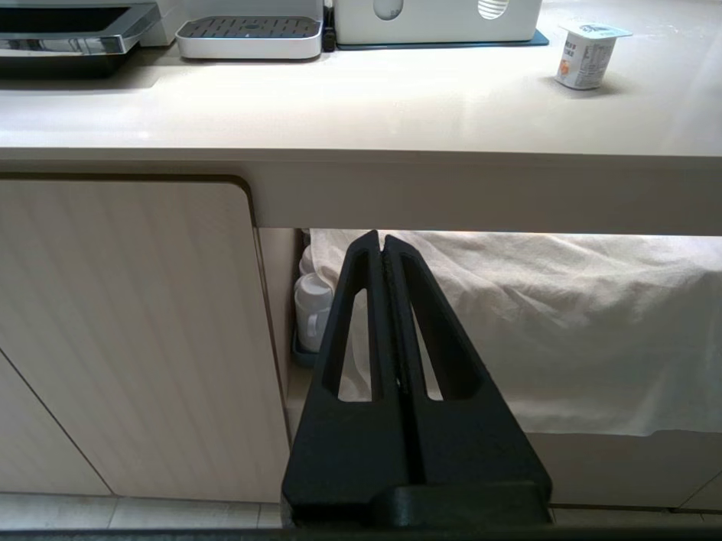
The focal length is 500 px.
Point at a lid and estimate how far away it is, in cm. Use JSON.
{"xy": [587, 30], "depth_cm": 55.9}
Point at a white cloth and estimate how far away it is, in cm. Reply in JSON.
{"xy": [601, 316], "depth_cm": 78.7}
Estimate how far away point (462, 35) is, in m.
0.68
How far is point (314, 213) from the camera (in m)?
0.55
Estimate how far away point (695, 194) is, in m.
0.50
